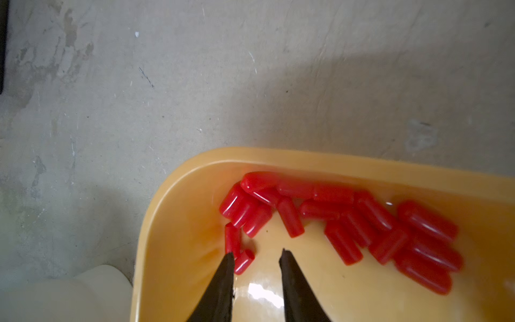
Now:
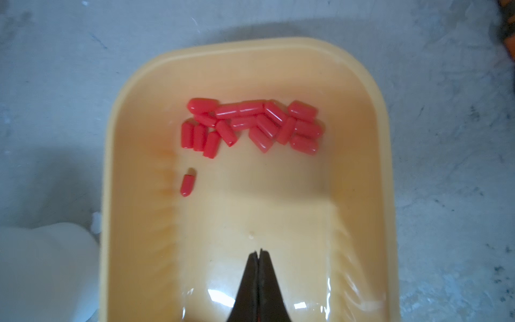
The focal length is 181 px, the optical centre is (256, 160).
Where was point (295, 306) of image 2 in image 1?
out of view
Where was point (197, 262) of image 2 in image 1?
out of view
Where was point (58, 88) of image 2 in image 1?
[110, 126]
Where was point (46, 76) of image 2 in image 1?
[101, 113]
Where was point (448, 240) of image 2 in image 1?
out of view
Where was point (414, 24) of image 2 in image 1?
out of view
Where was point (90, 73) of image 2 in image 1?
[138, 114]
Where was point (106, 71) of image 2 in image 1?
[153, 113]
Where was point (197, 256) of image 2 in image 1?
out of view
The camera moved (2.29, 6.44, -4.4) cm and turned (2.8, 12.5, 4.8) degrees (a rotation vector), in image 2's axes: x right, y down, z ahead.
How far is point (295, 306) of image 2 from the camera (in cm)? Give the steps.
Match in image 1: out of view, so can't triangulate
Estimated depth ≈ 15.2 cm
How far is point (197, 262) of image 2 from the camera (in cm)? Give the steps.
Match in image 1: out of view, so can't triangulate
Estimated depth ≈ 16.4 cm
